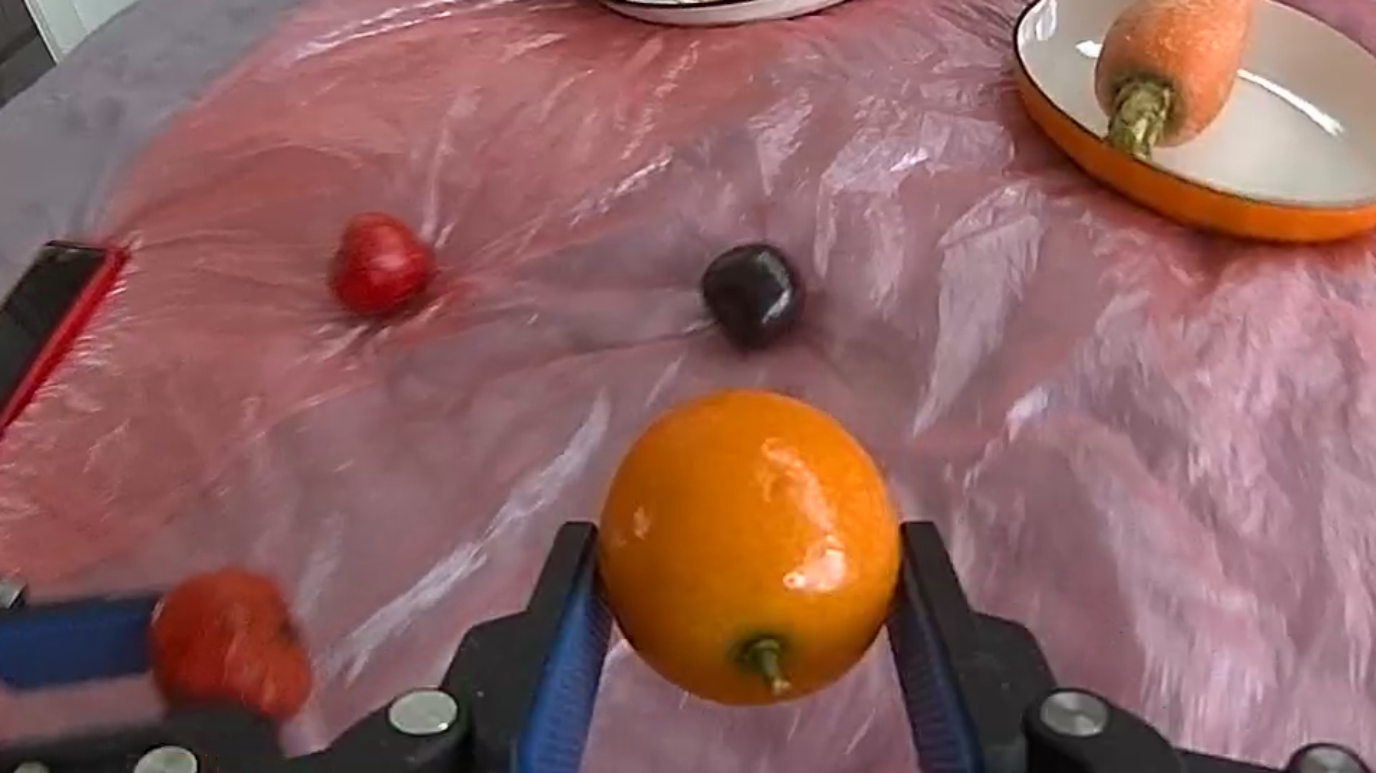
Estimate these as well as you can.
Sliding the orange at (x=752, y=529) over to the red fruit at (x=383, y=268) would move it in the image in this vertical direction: up.
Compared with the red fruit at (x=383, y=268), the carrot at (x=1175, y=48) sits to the right in the photo.
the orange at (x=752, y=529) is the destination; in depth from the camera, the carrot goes closer
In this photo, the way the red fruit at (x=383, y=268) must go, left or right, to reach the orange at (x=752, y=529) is right.
